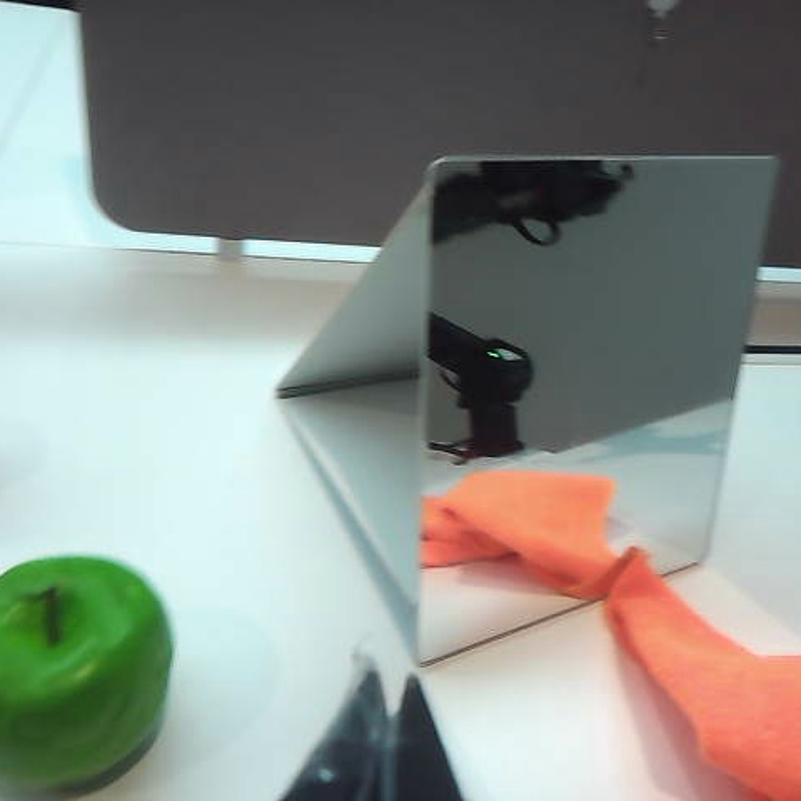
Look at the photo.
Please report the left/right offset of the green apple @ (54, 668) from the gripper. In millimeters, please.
It's 131 millimeters left.
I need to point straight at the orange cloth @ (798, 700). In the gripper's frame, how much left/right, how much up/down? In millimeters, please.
Move 150 millimeters right and 187 millimeters down.
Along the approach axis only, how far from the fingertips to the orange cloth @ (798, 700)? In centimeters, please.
15.8 centimeters.
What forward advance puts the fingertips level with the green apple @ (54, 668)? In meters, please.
Approx. 0.118 meters.
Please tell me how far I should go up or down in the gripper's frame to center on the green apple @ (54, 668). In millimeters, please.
It's 127 millimeters down in the gripper's frame.
